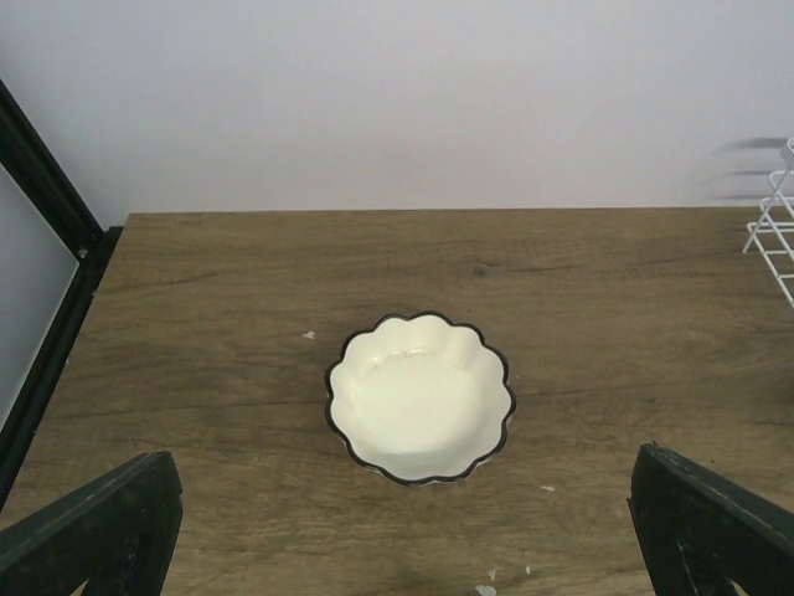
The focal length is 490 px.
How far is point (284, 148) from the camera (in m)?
0.474
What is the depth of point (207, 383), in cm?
41.3
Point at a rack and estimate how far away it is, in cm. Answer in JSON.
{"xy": [771, 232], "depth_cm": 52.9}
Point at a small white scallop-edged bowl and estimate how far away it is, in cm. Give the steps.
Position in the image: (419, 406)
Opposite edges: (327, 408), (509, 389)
Span in the image = sqrt((509 - 327)^2 + (408 - 389)^2) = 183 px
True span ≈ 13.6 cm
Distance = focal length * true span / span in the image = 490 * 13.6 / 183 = 36.4 cm
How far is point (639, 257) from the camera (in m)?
0.504
